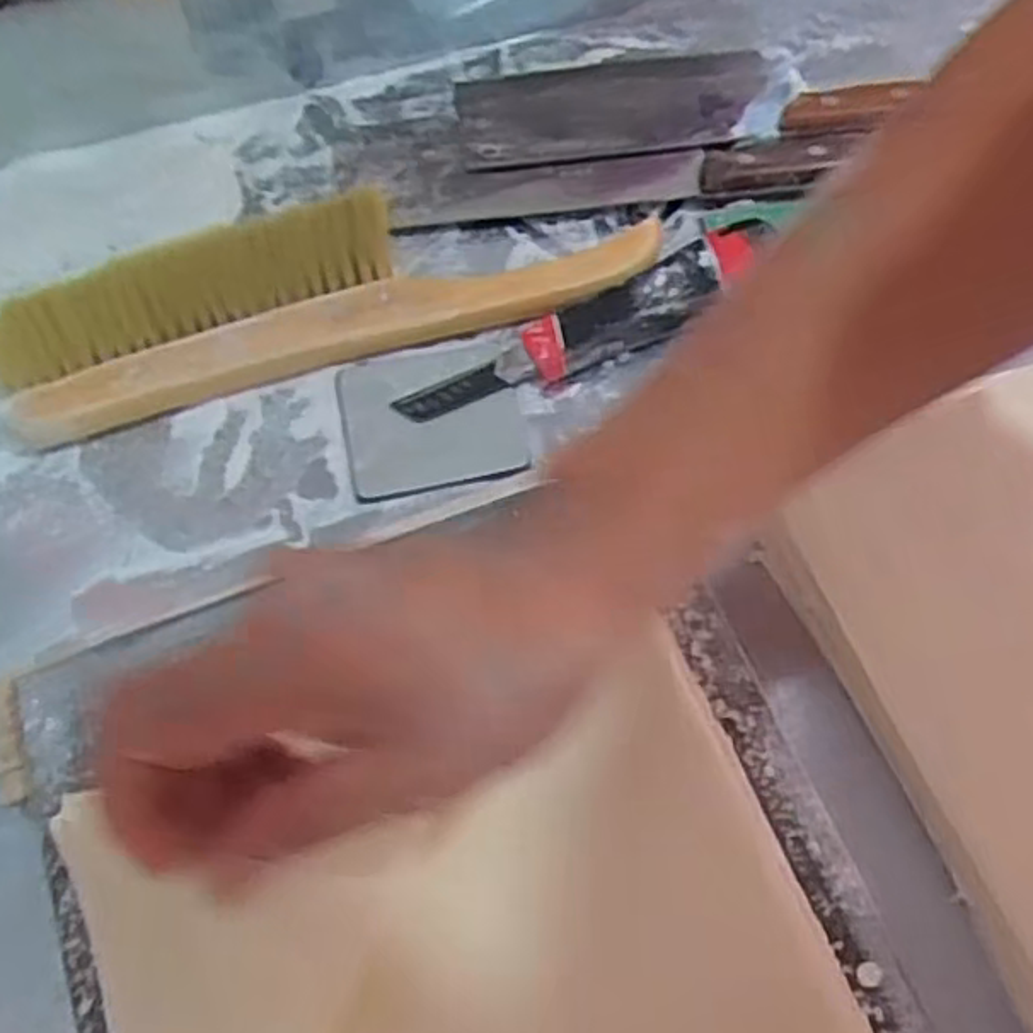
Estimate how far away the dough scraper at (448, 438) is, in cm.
49.3
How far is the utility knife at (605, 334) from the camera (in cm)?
50.3
